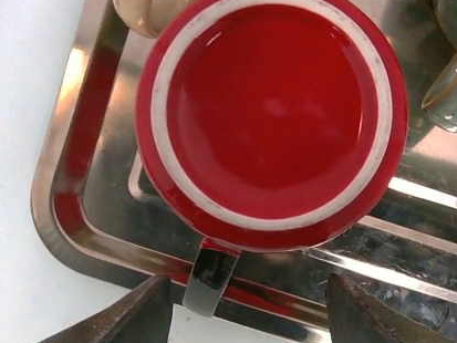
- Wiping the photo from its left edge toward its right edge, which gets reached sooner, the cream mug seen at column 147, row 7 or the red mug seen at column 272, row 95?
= the cream mug
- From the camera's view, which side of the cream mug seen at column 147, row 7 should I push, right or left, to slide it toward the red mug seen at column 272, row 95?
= left
